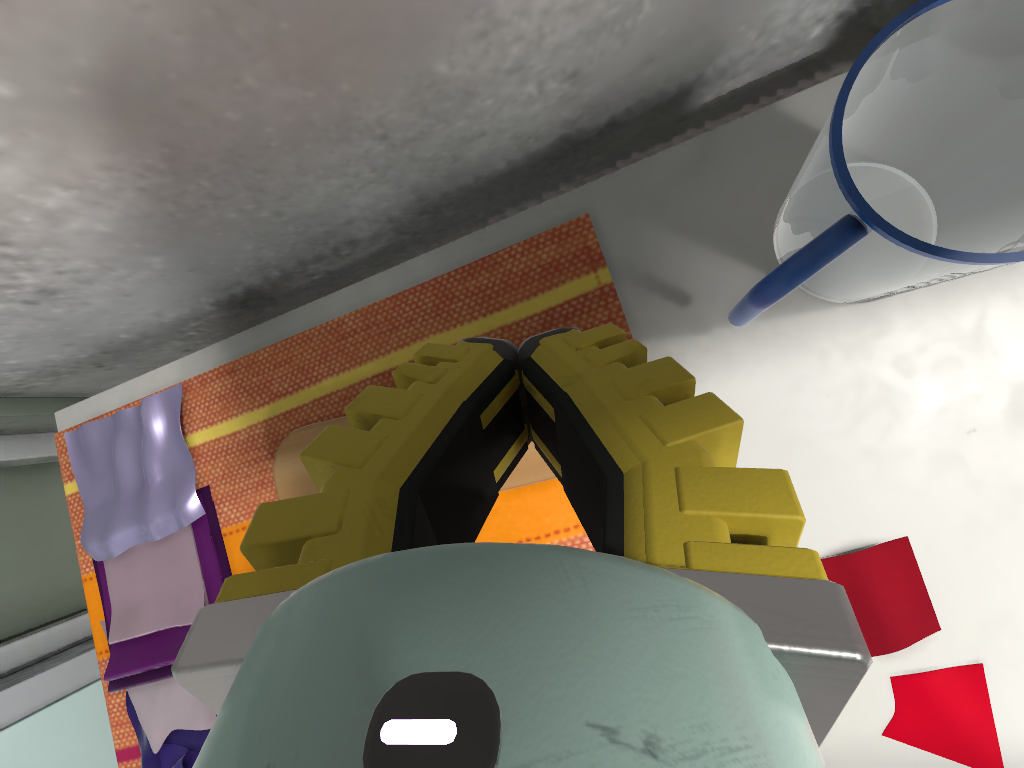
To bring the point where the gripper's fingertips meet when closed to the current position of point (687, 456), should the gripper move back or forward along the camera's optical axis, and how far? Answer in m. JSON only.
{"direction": "back", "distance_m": 0.044}

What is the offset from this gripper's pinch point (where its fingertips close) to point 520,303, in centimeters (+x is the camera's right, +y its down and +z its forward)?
(0.2, -6.0, 19.9)

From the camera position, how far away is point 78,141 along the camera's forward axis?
21.4 cm

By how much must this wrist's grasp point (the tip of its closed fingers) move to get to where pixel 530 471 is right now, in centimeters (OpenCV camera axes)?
(0.7, 4.4, 15.2)

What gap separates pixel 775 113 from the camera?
0.280 meters

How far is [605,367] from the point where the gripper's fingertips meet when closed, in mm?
28

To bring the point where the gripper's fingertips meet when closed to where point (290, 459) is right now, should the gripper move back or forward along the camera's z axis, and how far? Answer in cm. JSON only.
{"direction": "forward", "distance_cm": 19.6}

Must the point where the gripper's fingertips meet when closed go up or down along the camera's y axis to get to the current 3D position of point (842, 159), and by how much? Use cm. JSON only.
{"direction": "up", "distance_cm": 8.5}

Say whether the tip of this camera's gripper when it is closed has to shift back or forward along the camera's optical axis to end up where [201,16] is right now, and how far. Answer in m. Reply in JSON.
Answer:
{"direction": "forward", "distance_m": 0.060}

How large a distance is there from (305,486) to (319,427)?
0.040 metres

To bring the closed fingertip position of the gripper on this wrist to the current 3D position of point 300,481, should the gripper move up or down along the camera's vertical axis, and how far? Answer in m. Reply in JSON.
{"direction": "down", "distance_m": 0.058}

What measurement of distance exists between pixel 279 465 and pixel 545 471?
0.181 meters

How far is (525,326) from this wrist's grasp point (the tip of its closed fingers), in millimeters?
203

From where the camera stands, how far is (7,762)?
1.295 feet

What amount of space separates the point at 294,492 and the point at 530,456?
0.163 meters

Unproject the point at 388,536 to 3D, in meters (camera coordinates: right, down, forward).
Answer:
(-0.019, 0.023, 0.073)

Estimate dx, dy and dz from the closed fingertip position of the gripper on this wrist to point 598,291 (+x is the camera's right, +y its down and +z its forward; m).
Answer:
(0.052, -0.065, 0.186)

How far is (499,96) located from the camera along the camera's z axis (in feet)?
0.873

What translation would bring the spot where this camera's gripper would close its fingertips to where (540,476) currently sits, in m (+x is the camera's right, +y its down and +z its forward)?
(0.013, 0.047, 0.151)

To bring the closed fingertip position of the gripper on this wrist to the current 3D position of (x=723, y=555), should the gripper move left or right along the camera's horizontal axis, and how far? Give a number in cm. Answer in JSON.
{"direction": "right", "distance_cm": 2.3}
